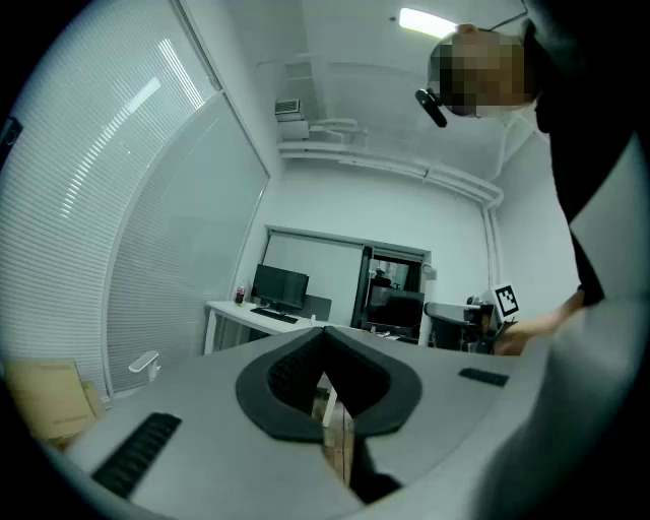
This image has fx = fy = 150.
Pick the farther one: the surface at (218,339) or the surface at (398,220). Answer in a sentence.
Looking at the surface at (218,339) and the surface at (398,220), the one further back is the surface at (398,220).

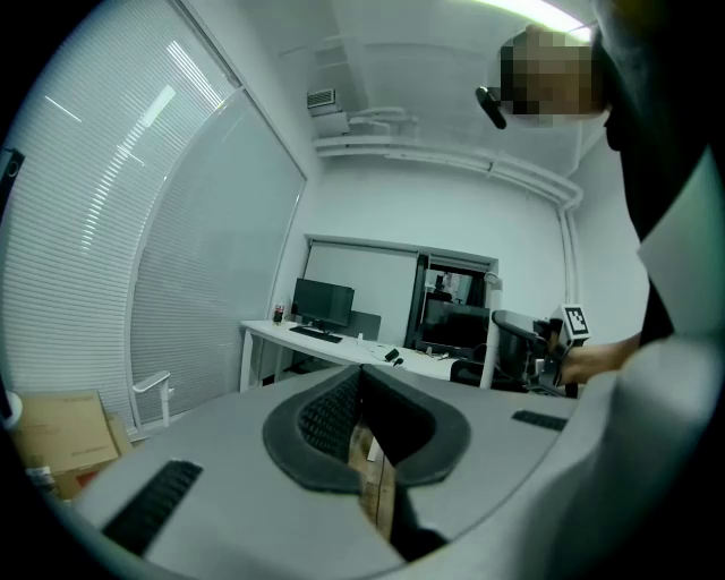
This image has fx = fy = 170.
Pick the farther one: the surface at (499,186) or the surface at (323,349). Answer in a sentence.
Looking at the surface at (499,186) and the surface at (323,349), the one further back is the surface at (499,186).

